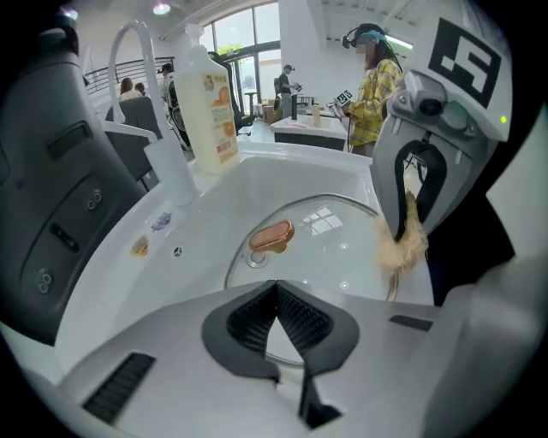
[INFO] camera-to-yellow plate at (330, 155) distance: not in the image
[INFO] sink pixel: (256, 185)
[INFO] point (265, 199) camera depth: 15 in
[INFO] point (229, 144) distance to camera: 10 in
